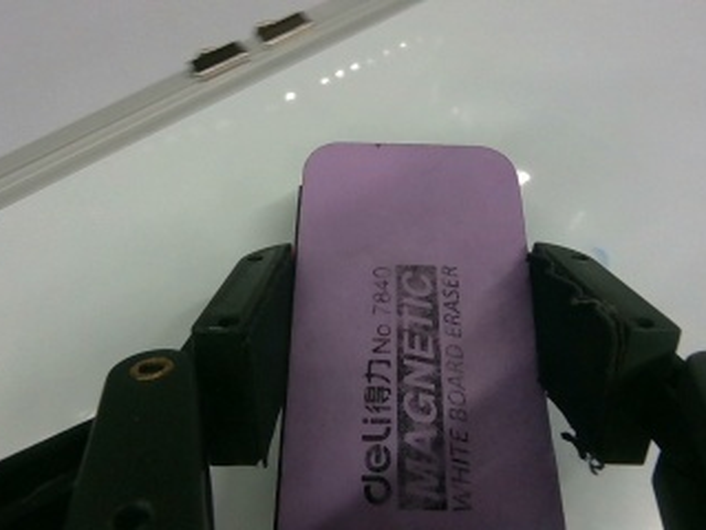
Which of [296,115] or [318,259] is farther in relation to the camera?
[296,115]

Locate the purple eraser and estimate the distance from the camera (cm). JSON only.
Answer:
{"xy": [407, 332], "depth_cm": 8.5}

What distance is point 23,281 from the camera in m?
0.137

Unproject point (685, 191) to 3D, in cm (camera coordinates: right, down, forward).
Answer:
(9.8, -2.2, 13.8)

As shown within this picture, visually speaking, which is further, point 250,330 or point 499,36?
point 499,36

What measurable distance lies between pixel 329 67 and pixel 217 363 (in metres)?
0.125

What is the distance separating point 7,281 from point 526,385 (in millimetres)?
140

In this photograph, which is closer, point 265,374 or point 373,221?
point 265,374

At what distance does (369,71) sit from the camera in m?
0.161

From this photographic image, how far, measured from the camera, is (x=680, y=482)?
0.201 feet

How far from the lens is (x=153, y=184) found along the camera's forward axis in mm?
147

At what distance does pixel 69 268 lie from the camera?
13.8 centimetres

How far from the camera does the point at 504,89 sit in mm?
156

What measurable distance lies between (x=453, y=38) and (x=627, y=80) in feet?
0.195

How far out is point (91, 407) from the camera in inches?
4.81

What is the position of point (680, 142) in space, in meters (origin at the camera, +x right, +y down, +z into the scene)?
(0.102, -0.038, 0.144)

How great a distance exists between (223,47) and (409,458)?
147 mm

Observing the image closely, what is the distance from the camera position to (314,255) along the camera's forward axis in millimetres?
92
